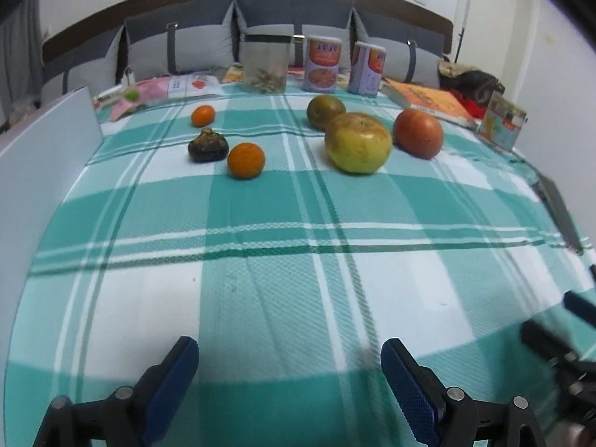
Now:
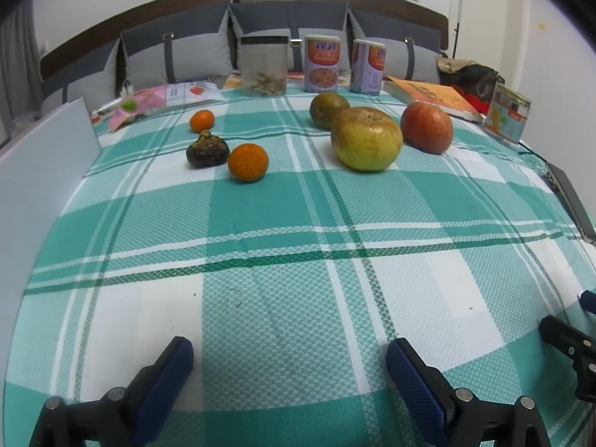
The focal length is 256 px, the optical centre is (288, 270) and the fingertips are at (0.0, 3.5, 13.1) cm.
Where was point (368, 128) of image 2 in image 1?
[359, 133]
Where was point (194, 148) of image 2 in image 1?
[196, 144]
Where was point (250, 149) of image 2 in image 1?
[249, 148]
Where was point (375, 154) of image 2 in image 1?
[364, 158]
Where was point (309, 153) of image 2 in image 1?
[303, 153]
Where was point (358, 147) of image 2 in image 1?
[349, 151]
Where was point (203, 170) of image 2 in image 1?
[203, 165]
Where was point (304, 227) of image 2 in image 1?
[294, 223]
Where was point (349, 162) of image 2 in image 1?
[340, 164]
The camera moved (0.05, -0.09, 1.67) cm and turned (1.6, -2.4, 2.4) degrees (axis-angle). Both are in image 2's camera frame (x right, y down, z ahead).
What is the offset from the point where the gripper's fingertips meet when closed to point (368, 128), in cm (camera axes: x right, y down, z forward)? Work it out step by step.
Same point in image 1: (359, 133)
Lens distortion: too large to triangulate
Depth by eye ≈ 17.3 cm
Right of the camera ≈ 6.4 cm
Down from the camera ≈ -11.3 cm
From the fingertips = (right, down, depth) - fingertips = (6.4, -11.3, 17.3) - (0.0, 3.5, 13.1) = (6.4, -14.8, 4.2) cm
Between the fingers? no
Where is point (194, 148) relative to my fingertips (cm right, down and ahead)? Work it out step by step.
Same point in image 1: (196, 144)
Lens distortion: too large to triangulate
Depth by eye ≈ 19.9 cm
Right of the camera ≈ -8.3 cm
Down from the camera ≈ -10.9 cm
From the fingertips = (right, down, depth) - fingertips = (-8.3, -10.9, 19.9) - (0.0, 3.5, 13.1) = (-8.3, -14.4, 6.8) cm
Between the fingers? no
